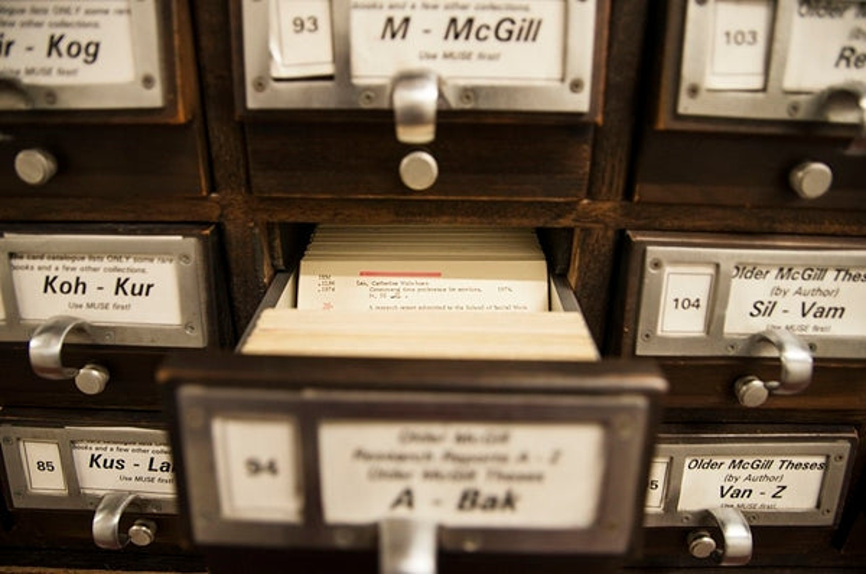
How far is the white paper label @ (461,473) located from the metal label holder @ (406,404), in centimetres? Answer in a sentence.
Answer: The straight-line distance between the white paper label @ (461,473) and the metal label holder @ (406,404) is 2.8 cm.
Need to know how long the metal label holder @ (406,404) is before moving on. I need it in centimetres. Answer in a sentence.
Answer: At its longest, the metal label holder @ (406,404) measures roughly 12.6 cm.
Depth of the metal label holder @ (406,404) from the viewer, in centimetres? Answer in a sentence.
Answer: The distance between the lens and the metal label holder @ (406,404) is 24.7 cm.
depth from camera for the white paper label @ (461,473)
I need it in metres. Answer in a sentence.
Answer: From the viewpoint of this photo, the white paper label @ (461,473) is 0.258 m away.
